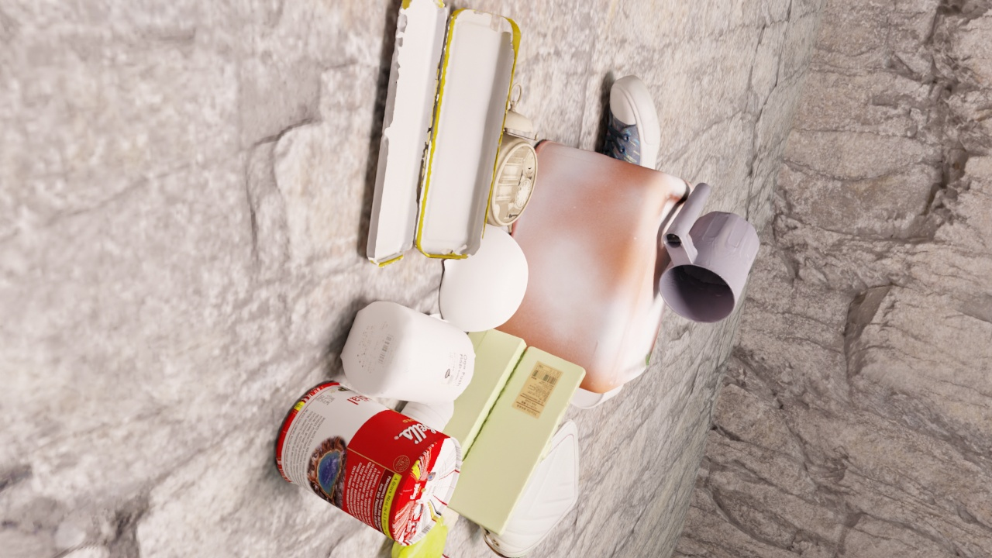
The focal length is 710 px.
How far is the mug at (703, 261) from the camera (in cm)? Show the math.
Endpoints: (731, 212), (680, 315)
Physical size ≈ 12.7 cm
Apparent size = √((731 − 680)² + (315 − 212)²) = 115 px
Distance from the camera = focal length × physical size ÷ apparent size = 710 × 12.7 ÷ 115 = 78.4 cm
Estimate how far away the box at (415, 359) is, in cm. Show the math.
Endpoints: (340, 356), (474, 355)
Physical size ≈ 11.8 cm
Apparent size = √((474 − 340)² + (356 − 355)²) = 134 px
Distance from the camera = focal length × physical size ÷ apparent size = 710 × 11.8 ÷ 134 = 62.5 cm
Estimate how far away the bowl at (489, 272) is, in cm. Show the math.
Endpoints: (486, 226), (486, 330)
Physical size ≈ 10.6 cm
Apparent size = 330 − 226 = 104 px
Distance from the camera = focal length × physical size ÷ apparent size = 710 × 10.6 ÷ 104 = 72.4 cm
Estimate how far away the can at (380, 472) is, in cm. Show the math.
Endpoints: (287, 414), (448, 504)
Physical size ≈ 14.4 cm
Apparent size = √((448 − 287)² + (504 − 414)²) = 184 px
Distance from the camera = focal length × physical size ÷ apparent size = 710 × 14.4 ÷ 184 = 55.6 cm
